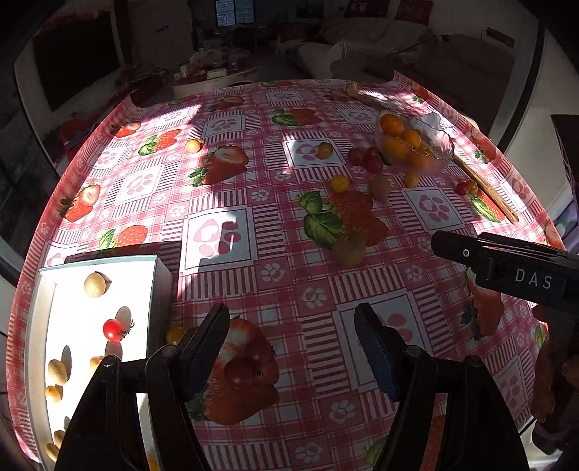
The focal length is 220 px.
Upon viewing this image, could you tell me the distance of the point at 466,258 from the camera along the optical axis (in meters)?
0.104

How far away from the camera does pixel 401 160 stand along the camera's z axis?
0.812 ft

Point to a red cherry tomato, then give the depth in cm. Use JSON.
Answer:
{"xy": [112, 330], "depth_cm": 13.0}

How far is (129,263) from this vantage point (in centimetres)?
15.4

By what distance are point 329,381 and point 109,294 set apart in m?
0.213

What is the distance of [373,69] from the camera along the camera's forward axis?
854 millimetres

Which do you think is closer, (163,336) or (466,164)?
(163,336)

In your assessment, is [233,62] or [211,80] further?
[233,62]

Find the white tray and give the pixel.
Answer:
[43, 275]

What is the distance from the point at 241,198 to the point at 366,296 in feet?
0.521

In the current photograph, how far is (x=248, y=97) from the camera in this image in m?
0.408

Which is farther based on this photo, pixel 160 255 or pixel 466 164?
pixel 466 164

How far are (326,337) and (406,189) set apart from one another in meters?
0.202

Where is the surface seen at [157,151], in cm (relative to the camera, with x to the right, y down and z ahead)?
(-22.4, -16.1, 29.9)

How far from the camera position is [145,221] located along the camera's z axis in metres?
0.215

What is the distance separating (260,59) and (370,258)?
3.831 m

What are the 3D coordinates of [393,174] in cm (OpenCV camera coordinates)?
(13.3, -9.5, 25.9)

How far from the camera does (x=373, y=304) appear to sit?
0.169 m

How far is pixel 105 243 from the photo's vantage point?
0.654ft
